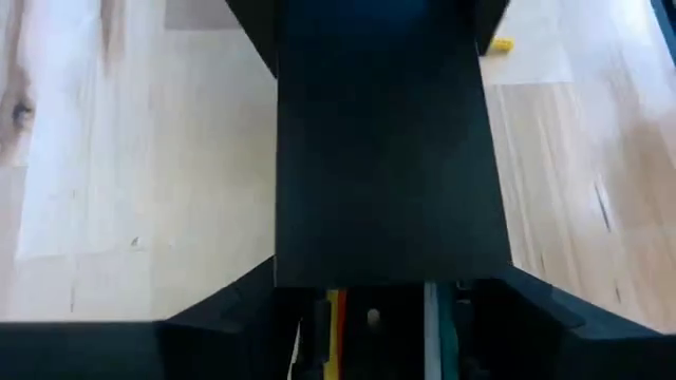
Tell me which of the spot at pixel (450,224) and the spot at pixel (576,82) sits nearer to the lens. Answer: the spot at pixel (450,224)
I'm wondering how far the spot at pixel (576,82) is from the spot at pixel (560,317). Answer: 0.14 m
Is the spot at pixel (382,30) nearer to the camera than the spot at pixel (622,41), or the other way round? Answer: the spot at pixel (382,30)
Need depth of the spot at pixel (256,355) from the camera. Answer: 0.06 m
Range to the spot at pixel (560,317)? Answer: 0.06 m
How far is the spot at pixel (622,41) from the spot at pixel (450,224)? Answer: 0.17 m
